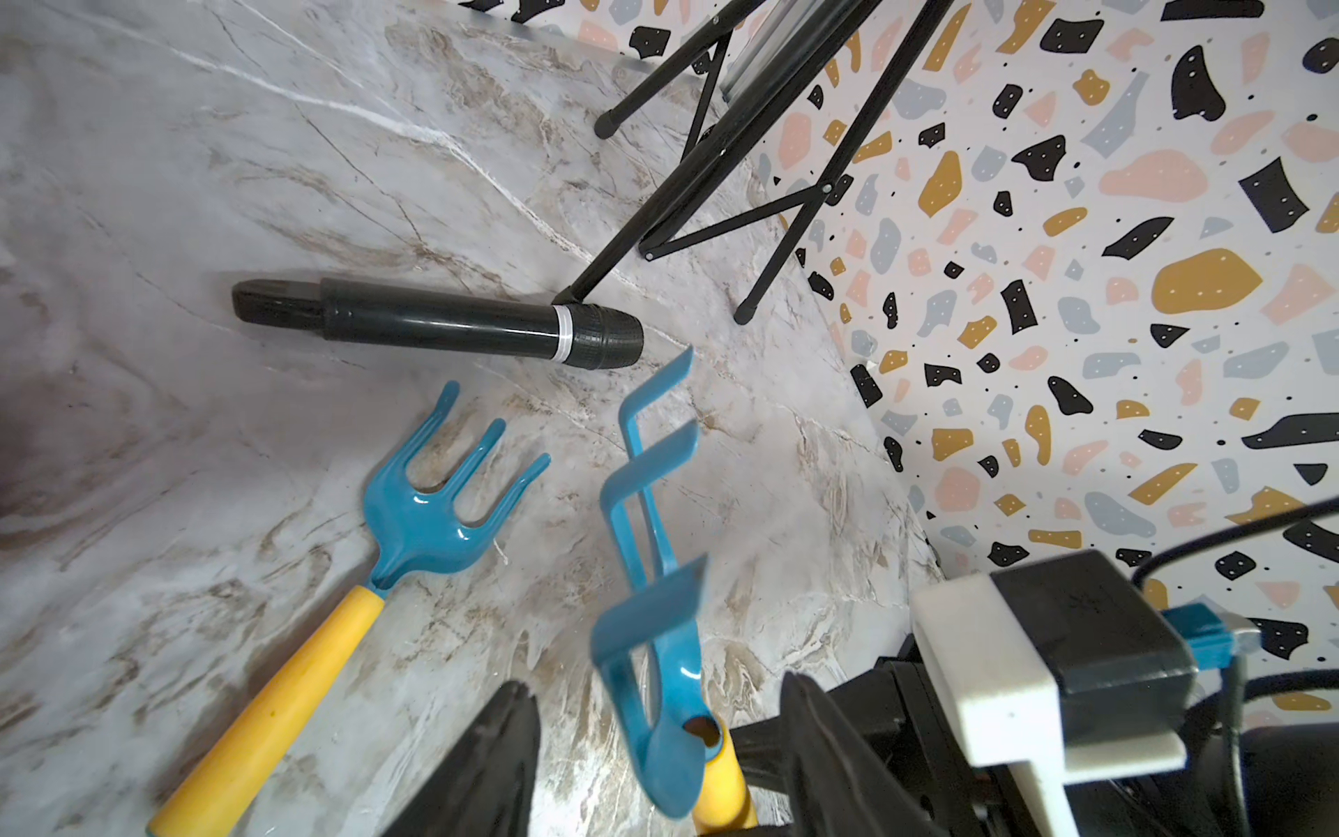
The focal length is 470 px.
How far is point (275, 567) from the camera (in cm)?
22.5
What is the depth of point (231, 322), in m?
0.242
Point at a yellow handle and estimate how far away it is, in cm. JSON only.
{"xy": [206, 806], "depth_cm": 17.7}
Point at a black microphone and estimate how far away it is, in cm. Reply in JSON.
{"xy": [356, 312], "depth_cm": 25.5}
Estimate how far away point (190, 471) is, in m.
0.217
